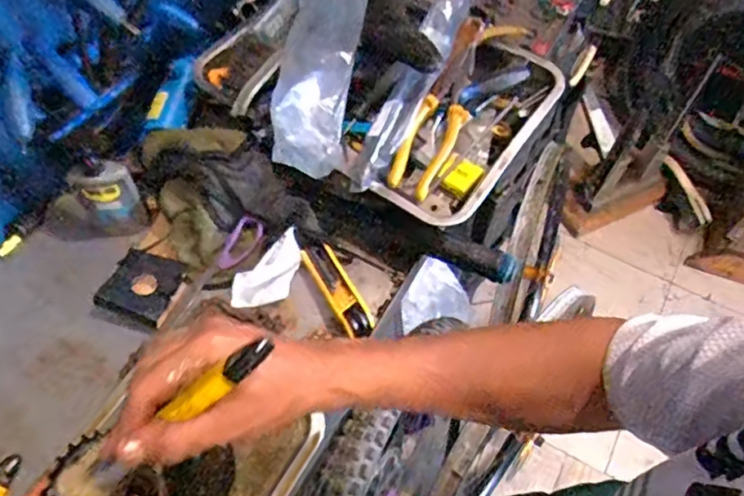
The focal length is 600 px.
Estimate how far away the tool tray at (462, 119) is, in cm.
71.6
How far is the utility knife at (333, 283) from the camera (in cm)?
67.2
